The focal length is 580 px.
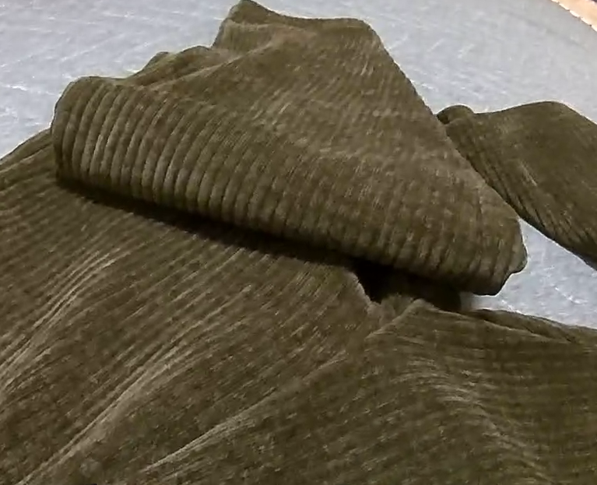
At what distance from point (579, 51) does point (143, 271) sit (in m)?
0.886

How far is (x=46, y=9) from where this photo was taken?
1.722 feet

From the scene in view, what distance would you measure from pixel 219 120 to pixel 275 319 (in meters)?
0.105

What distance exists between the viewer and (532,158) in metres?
0.414

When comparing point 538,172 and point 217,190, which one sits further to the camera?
point 538,172

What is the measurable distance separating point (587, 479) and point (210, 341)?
0.183 m

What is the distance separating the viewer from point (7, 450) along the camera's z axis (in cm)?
17.0

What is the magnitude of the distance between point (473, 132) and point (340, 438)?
0.963 ft

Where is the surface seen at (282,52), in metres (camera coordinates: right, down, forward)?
(-0.009, -0.149, 0.439)

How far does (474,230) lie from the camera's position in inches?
10.32

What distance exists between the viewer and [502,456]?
0.717 feet

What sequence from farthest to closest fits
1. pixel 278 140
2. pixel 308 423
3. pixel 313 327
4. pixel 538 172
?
pixel 538 172 > pixel 278 140 > pixel 313 327 > pixel 308 423

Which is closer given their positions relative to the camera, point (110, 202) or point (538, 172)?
point (110, 202)

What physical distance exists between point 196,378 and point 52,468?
0.063m

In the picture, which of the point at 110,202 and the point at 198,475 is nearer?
the point at 198,475

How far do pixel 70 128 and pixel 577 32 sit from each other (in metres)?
1.019

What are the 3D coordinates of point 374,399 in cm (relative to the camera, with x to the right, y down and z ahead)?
(3.1, 6.1, 22.4)

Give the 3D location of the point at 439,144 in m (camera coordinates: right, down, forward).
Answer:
(0.090, -0.065, 0.364)

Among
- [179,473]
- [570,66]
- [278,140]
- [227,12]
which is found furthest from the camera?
[570,66]

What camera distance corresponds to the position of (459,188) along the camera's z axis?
0.284m

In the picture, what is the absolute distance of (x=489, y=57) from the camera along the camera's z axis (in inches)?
26.36

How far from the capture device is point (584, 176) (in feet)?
1.304

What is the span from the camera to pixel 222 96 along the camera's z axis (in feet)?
1.181
